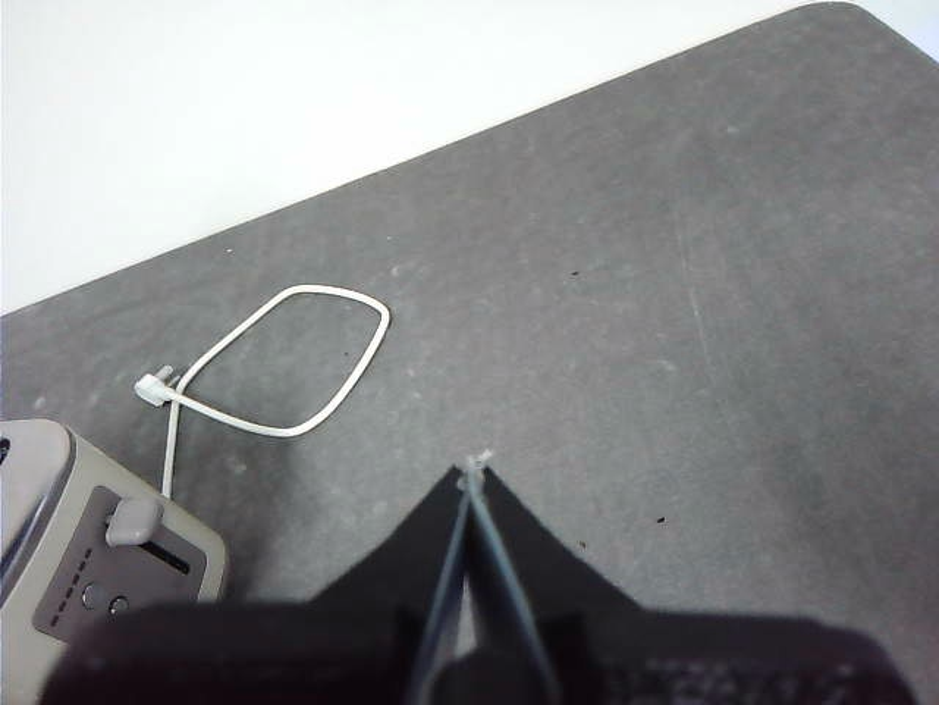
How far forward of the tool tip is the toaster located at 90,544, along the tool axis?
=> 19.0 cm.
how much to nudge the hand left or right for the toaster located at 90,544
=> Left 21.6 cm.
